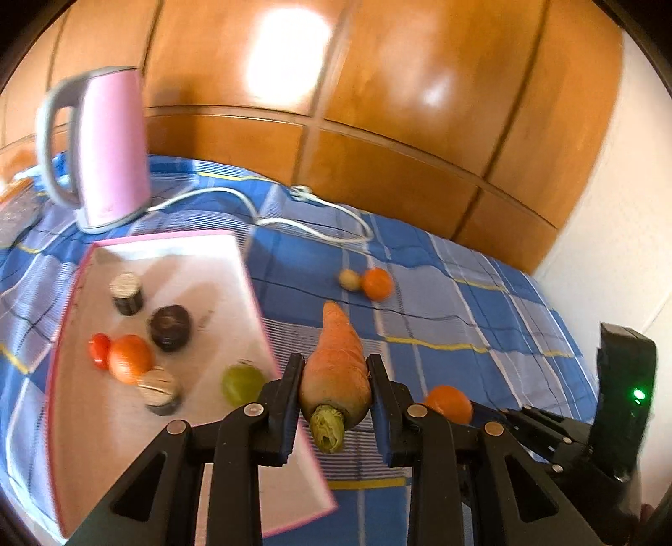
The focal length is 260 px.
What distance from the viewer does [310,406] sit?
0.091 meters

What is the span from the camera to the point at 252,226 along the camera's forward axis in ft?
1.069

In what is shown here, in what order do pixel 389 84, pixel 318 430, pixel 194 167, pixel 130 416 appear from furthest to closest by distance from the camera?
pixel 194 167 → pixel 389 84 → pixel 130 416 → pixel 318 430

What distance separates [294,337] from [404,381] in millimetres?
117

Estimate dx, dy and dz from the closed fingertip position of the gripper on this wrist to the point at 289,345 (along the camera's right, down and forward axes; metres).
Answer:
(-0.041, 0.015, 0.104)

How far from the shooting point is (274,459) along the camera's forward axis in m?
0.065

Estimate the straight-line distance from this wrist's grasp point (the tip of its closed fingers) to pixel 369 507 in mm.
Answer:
124

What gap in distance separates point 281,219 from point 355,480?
1.020 ft

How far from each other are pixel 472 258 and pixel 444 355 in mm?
335

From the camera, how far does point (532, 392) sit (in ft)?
0.867

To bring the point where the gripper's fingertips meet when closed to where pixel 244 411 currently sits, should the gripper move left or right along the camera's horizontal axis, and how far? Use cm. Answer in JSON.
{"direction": "left", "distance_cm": 2.9}

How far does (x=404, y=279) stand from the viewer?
0.372 m

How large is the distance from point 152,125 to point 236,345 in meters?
0.497

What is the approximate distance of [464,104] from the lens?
0.358m

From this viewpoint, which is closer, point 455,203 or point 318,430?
point 318,430

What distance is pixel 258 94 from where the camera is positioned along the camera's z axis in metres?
0.348

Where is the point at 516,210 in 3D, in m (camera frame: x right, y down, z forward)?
(0.470, -0.210, 0.516)

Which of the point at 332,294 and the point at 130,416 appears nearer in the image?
the point at 130,416

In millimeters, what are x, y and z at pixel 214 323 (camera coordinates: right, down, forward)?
(-110, 28, 220)

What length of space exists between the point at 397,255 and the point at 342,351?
1.098 ft

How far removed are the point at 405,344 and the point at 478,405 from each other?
0.402ft

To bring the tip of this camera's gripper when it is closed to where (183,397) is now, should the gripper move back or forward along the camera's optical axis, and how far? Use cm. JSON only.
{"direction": "forward", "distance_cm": 3.0}

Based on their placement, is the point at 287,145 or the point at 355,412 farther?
the point at 287,145

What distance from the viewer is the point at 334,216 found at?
436mm

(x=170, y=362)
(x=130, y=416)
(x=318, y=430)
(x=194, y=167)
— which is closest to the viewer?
(x=318, y=430)

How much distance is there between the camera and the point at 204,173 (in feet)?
1.355

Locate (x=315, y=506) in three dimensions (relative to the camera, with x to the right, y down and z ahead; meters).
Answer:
(-0.012, 0.144, 0.129)
